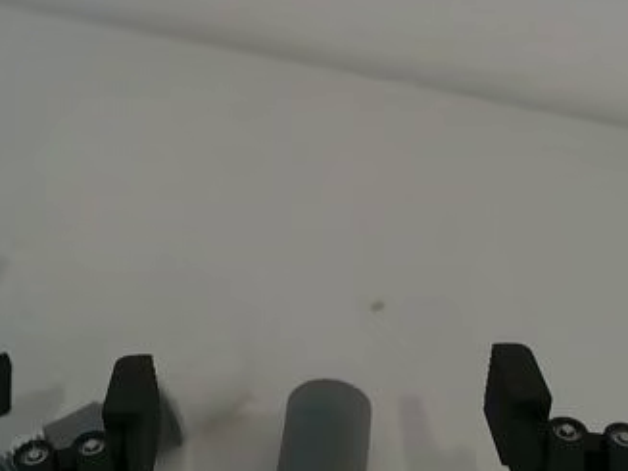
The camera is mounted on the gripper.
Operator: Tell me the distance between the camera and the spot at (340, 164). Tell me briefly.
Robot: That's 40.1 centimeters.
Operator: For the spot at (392, 412) and the spot at (436, 266), which is farther from the camera? Tell me briefly.
Robot: The spot at (436, 266) is further.
Operator: Compute the depth of the spot at (148, 329) in camera coordinates. Tell me briefly.
Robot: Its depth is about 31.5 centimeters.
